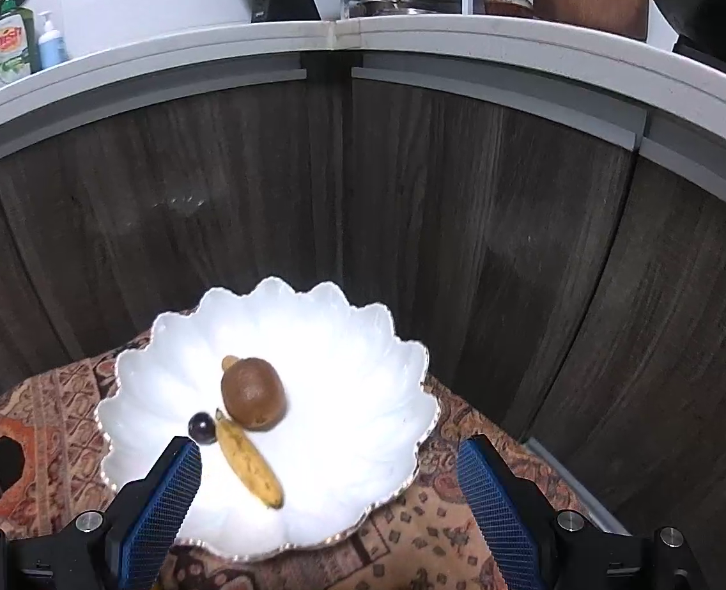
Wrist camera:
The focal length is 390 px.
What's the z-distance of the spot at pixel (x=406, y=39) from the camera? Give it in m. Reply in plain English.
The spot at pixel (x=406, y=39) is at a depth of 0.329 meters.
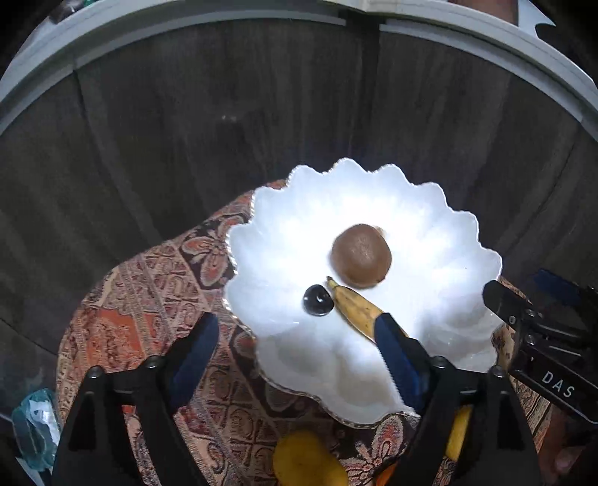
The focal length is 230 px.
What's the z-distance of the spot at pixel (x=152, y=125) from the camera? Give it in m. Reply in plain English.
The spot at pixel (x=152, y=125) is at a depth of 0.210 meters.
